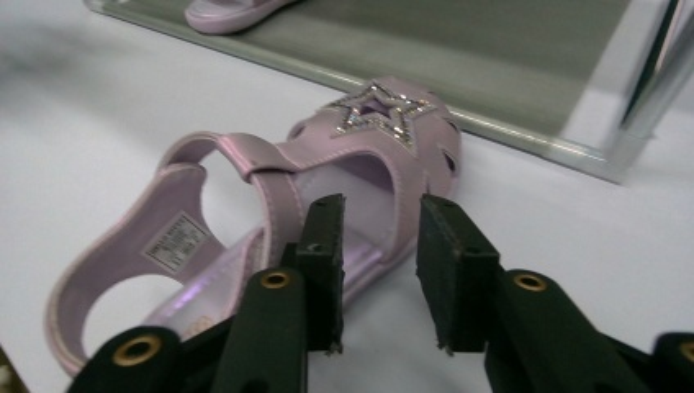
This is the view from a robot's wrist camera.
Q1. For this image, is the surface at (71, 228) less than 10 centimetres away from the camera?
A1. No

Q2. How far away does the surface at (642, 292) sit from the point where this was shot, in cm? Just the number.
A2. 13.0

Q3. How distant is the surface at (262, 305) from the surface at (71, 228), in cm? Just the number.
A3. 17.9

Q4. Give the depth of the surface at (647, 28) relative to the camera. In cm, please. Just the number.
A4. 22.7

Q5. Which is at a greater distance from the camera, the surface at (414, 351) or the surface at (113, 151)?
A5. surface at (113, 151)

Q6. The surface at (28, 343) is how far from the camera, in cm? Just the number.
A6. 14.8

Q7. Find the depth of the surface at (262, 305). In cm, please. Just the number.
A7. 6.1

